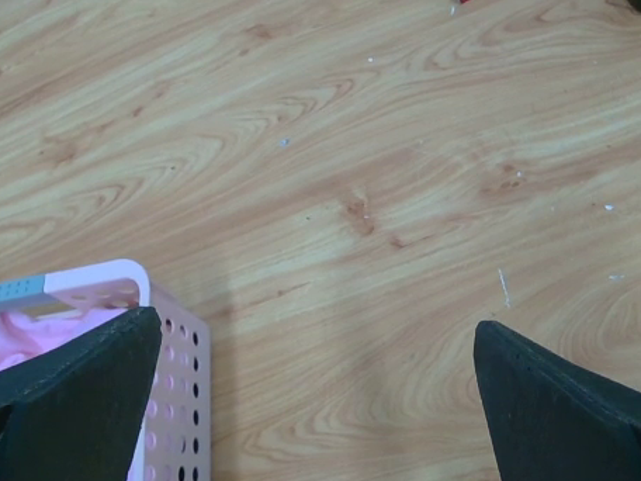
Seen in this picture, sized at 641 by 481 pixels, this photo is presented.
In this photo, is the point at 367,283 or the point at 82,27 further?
the point at 82,27

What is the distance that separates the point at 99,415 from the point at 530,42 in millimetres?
341

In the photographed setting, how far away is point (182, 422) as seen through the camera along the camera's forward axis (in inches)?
11.11

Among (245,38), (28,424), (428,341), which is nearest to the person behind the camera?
(28,424)

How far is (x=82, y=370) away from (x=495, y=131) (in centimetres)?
29.3

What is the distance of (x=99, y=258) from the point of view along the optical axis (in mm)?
393

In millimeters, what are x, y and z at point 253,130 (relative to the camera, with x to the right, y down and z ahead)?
(-48, -78, 393)

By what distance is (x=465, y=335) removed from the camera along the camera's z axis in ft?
0.970

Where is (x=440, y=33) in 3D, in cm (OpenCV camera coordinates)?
(8.1, -14.0, 37.6)

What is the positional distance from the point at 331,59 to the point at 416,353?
21.9cm

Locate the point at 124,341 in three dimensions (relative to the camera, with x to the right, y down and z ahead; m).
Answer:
(-0.045, 0.023, 0.124)

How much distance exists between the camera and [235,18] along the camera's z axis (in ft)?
1.449

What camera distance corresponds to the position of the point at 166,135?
1.367 feet

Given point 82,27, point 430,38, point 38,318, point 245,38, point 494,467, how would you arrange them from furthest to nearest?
point 82,27 → point 245,38 → point 430,38 → point 38,318 → point 494,467

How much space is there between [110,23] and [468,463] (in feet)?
1.494

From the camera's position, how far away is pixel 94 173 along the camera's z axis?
0.425 metres

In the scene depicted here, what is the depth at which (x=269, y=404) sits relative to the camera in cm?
31.4

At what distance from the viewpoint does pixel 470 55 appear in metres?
0.362

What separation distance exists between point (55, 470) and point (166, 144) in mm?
347

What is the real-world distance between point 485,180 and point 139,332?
245mm

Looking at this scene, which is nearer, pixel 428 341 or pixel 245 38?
pixel 428 341

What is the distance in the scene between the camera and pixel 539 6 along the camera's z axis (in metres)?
0.360

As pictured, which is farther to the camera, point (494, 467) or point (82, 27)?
point (82, 27)
